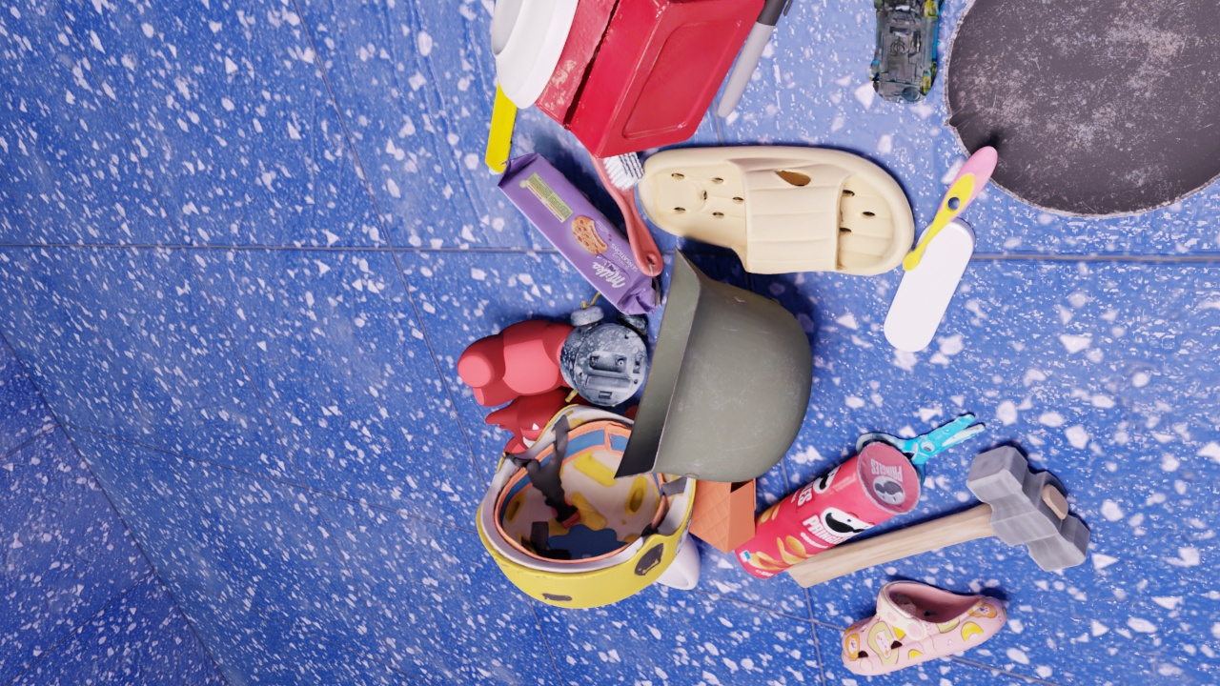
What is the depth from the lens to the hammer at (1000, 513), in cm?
89.1
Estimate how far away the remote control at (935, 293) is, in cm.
75.5
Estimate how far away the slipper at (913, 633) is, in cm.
92.9
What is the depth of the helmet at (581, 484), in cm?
91.8
